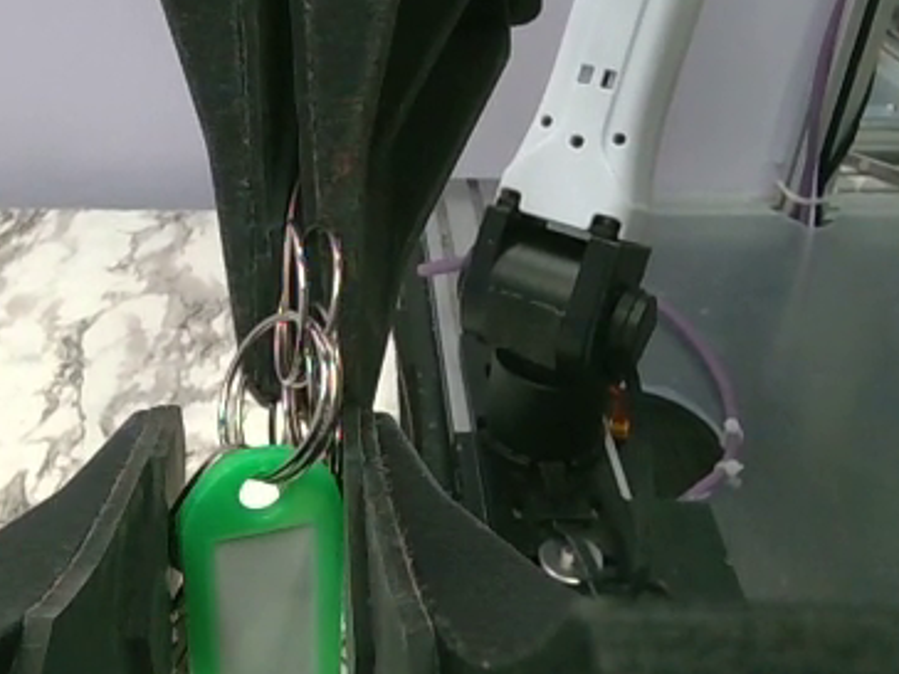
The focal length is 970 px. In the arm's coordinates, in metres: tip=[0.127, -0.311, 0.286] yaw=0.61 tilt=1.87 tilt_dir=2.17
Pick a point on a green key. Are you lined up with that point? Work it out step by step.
Green key: at (263, 546)
Where the gripper would land if lowered vertically: (263, 435)
Error right in the image ≈ 0.000 m
Error up in the image ≈ -0.024 m
Image right, in the arm's axes = (cos(yaw), sin(yaw)) = (cos(0.61), sin(0.61)) = (0.820, 0.573)
Image up, in the arm's axes = (-sin(yaw), cos(yaw)) = (-0.573, 0.820)
Move = error right × image right + error up × image up = 0.000 × (0.820, 0.573) + (-0.024) × (-0.573, 0.820) = (0.014, -0.020) m
Goal = tip + move = (0.127, -0.311) + (0.014, -0.020) = (0.141, -0.331) m
Length of the move = √(0.014² + (-0.020)²) = 0.024 m
Lined up (within 0.02 m)? 0.024 ≥ 0.02, so no
